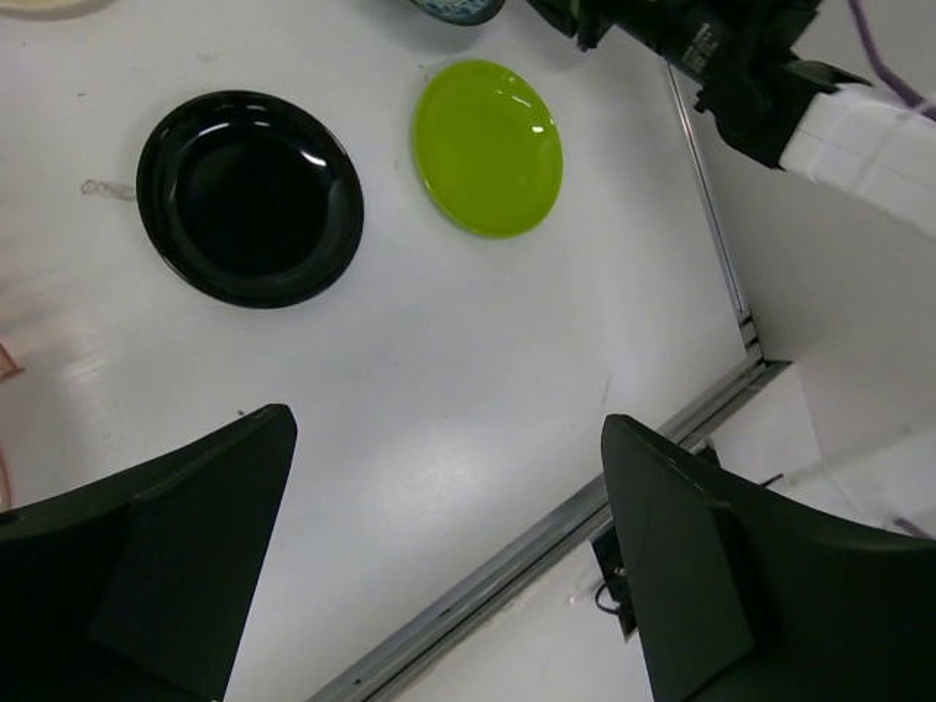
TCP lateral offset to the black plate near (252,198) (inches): 5.8 to the left
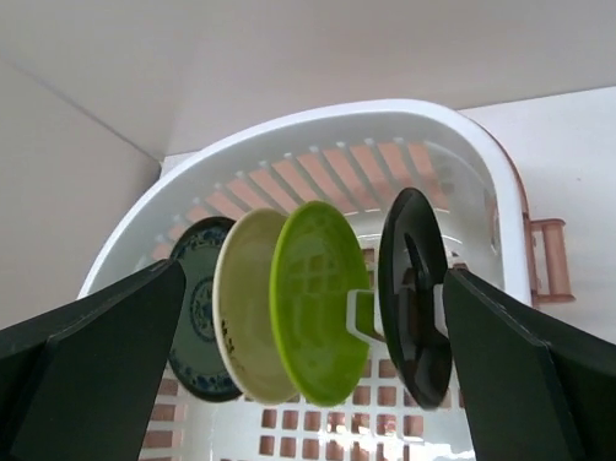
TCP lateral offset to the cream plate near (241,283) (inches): 2.3 to the left
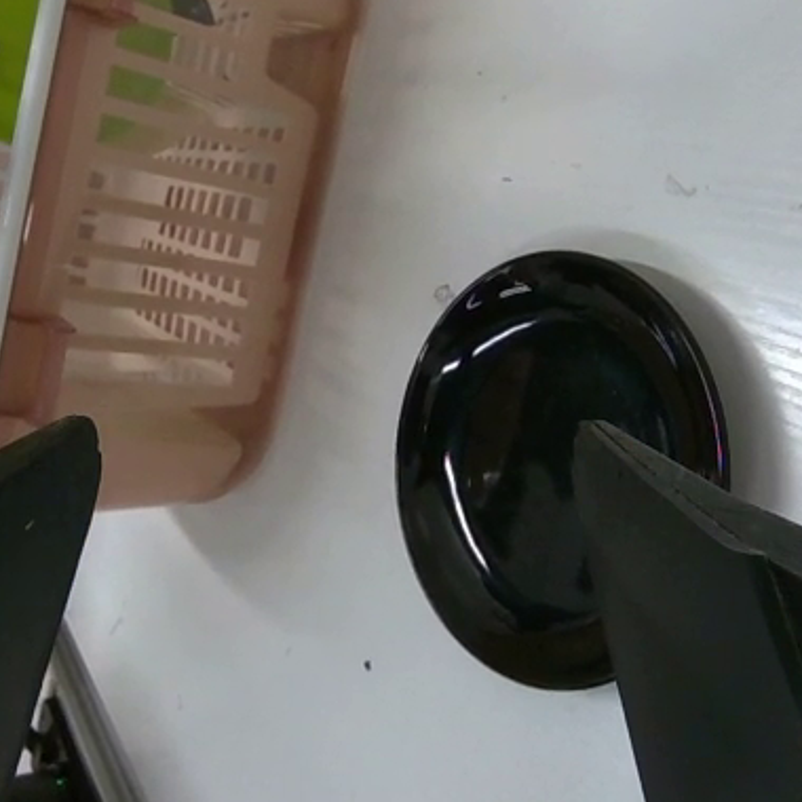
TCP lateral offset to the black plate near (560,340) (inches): 2.9 to the right
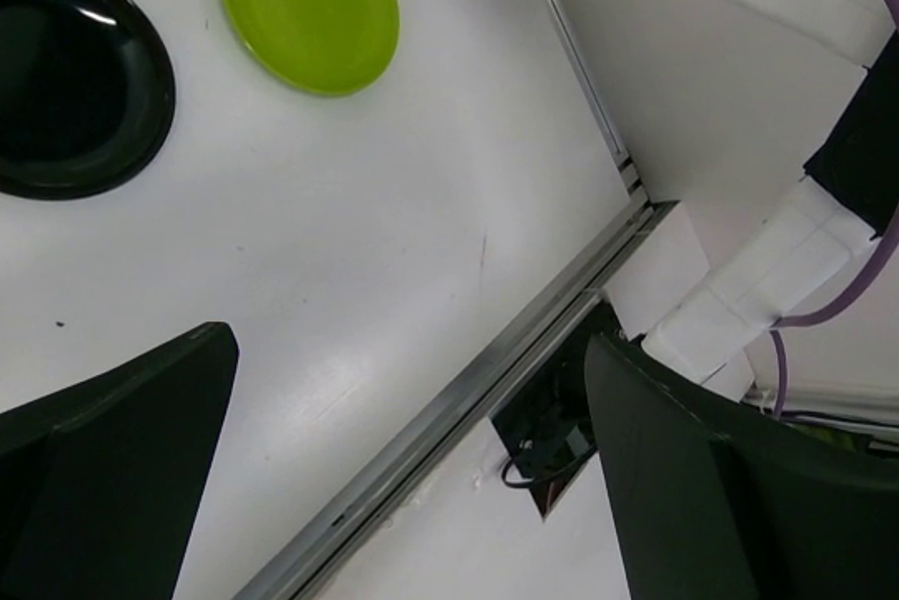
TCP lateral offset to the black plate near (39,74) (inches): 9.2 to the left
